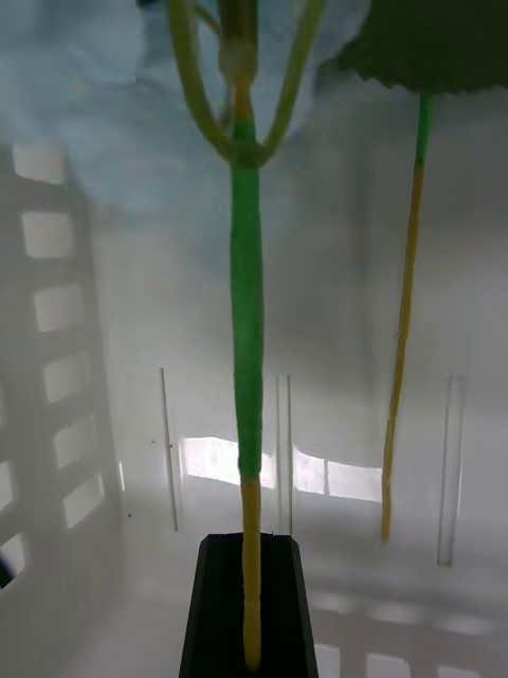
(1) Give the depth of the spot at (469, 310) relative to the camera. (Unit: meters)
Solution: 0.138
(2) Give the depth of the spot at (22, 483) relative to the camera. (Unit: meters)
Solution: 0.144
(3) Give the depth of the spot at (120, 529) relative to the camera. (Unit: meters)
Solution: 0.186
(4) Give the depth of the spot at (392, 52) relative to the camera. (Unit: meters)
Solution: 0.125
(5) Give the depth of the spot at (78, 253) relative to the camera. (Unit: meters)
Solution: 0.161
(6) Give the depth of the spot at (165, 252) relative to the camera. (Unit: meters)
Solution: 0.158
